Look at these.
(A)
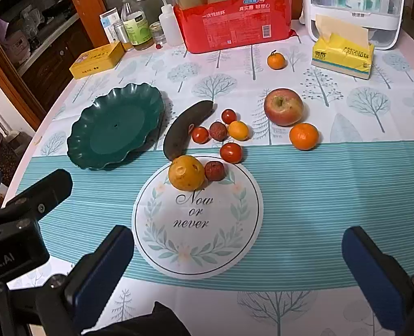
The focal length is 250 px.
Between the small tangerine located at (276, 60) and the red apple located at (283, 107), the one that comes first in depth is the red apple.
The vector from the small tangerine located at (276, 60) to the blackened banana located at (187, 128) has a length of 253 mm.
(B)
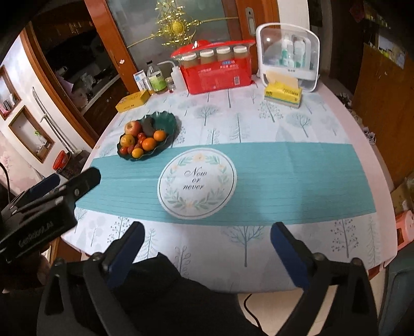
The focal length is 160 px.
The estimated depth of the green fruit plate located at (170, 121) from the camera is 529 mm.
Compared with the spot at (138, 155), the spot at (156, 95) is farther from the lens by 289 mm.
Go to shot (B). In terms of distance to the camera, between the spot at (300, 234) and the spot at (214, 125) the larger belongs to the spot at (214, 125).
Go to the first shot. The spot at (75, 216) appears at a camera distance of 414 mm.
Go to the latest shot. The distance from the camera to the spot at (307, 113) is 443 mm.
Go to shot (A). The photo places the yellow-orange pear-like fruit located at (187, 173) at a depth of 351 mm.
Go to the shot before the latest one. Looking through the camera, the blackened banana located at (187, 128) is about 434 mm away.
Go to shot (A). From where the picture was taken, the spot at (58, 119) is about 625 mm away.
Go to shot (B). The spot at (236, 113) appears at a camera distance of 503 mm.
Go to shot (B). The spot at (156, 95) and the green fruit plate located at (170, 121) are 347 mm apart.
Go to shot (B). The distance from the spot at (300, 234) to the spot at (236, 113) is 418 mm.
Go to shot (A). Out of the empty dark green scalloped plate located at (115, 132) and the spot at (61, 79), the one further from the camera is the spot at (61, 79).
